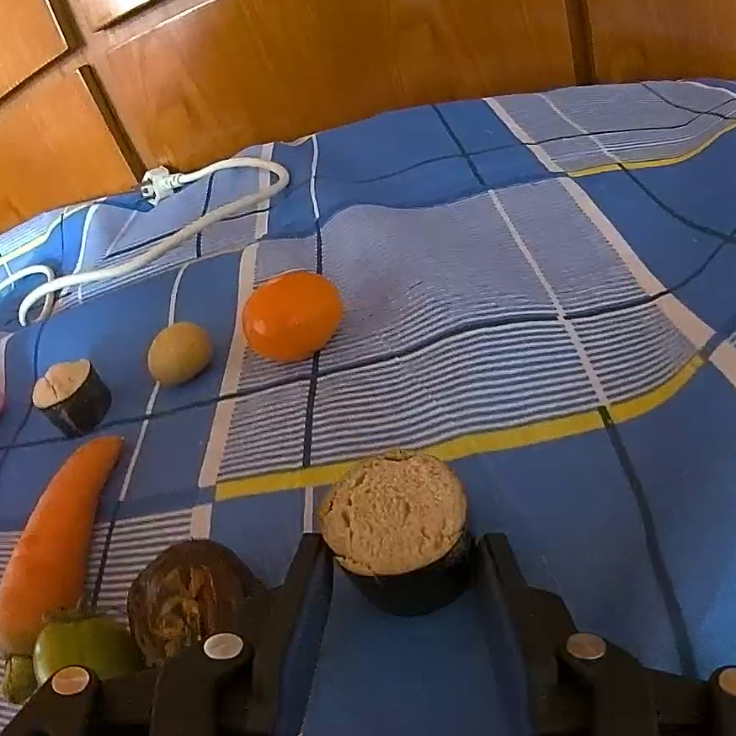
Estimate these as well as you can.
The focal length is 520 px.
**Question:** If the camera had to dodge the green fruit at x=98, y=644, which way should it dodge, left or right?
**Answer:** right

**Question:** If a crop box centered on the carrot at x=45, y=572 were slid until it was centered on the small orange at x=294, y=313, would it slide right or left?
**Answer:** right

**Question:** To grab the small orange at x=294, y=313 from the side while staying clear of the carrot, approach from its left or right side, camera's view?
**Answer:** right

**Question:** Suppose two copies of the green fruit at x=98, y=644 slid sideways at the same speed in opposite directions. Which way, right or left, is the one that exits the photo first going?
**Answer:** left

**Question:** Pulled directly away from the camera, would the small orange at x=294, y=313 lead the way ahead of the green fruit at x=98, y=644?
**Answer:** yes

**Question:** Which of the small orange at x=294, y=313 or the carrot leaves more empty space between itself and the top of the image?
**Answer:** the carrot

